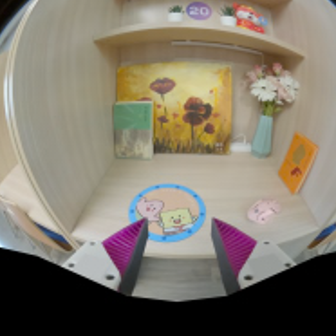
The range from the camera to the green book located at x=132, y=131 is 63.3cm.
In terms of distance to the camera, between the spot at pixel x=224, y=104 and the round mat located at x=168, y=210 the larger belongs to the spot at pixel x=224, y=104.
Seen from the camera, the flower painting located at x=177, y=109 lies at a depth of 62.0cm.
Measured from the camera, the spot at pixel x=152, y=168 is 61.2cm away.
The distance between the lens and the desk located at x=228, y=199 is 45.3cm.
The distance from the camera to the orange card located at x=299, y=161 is 40.0cm.
